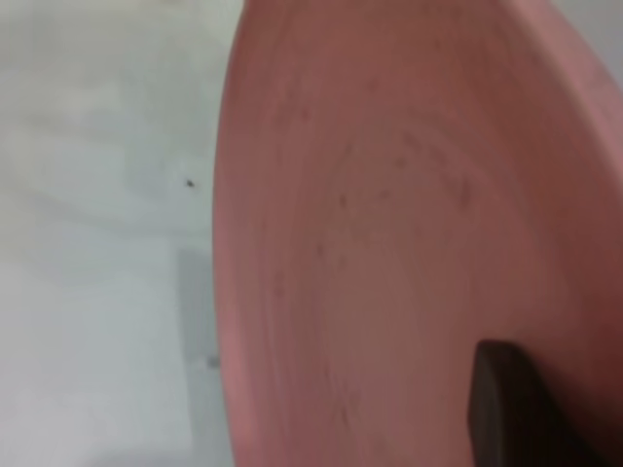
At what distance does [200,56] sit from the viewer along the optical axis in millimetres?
440

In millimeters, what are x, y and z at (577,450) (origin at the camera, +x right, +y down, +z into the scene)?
(39, 31, 86)

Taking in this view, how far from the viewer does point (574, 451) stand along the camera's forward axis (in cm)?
8.6

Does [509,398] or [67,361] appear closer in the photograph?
[509,398]

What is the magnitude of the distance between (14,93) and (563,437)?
392 mm

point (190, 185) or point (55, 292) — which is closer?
point (55, 292)

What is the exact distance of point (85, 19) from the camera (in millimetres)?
418

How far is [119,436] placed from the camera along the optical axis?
34.2 centimetres

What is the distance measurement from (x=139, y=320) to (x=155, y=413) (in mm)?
57

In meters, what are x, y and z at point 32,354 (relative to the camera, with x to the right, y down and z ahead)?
(-0.156, 0.066, 0.340)

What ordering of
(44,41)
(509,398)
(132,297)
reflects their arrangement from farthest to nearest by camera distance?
1. (44,41)
2. (132,297)
3. (509,398)

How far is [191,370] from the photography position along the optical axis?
367 mm

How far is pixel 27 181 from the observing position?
370 mm

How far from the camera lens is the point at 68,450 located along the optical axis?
331 millimetres

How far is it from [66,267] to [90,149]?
81 millimetres

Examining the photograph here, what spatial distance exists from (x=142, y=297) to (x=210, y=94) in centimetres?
15.8

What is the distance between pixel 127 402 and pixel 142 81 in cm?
21.8

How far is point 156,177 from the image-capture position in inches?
15.69

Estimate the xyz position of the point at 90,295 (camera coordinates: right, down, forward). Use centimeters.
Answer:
(-13.1, 3.4, 36.1)

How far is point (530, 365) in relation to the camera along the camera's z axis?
4.40 inches

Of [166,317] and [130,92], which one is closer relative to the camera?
[166,317]

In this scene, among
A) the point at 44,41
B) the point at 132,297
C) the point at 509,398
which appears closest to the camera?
the point at 509,398

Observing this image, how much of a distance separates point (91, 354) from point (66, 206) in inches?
3.70
